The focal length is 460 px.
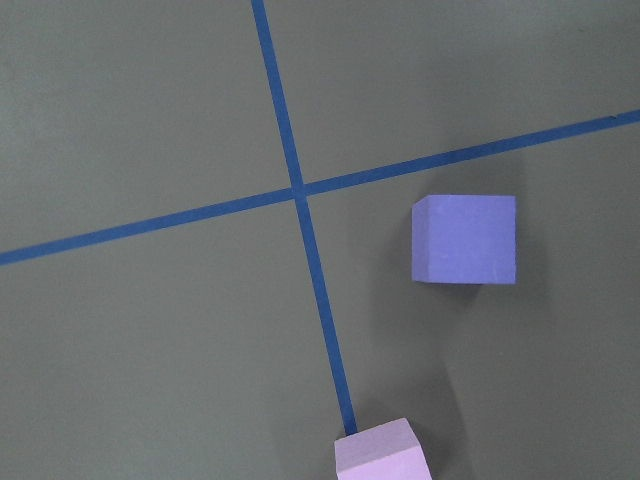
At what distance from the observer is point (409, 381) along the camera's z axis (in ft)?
1.227

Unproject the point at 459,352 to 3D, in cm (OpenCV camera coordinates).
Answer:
(11.3, 8.9, 37.5)

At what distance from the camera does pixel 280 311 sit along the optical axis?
0.375m

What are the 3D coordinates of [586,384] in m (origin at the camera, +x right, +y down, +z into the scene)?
(0.215, 0.115, 0.374)

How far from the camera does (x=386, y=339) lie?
375 millimetres

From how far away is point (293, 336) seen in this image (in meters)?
0.375

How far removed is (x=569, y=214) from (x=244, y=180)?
0.266m

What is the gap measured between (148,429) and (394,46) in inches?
14.55

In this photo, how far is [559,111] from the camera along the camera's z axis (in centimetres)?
38.0

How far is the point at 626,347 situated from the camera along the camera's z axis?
375 mm

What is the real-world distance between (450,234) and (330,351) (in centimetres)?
13.7

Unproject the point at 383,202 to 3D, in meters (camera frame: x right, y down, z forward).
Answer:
(0.052, -0.032, 0.378)

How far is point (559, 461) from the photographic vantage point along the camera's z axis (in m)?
0.372

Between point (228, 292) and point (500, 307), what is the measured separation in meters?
0.220

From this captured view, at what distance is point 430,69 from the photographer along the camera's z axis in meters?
0.381

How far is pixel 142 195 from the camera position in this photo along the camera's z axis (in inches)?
14.84

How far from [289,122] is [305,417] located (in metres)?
0.239

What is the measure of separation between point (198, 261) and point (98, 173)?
4.28 inches
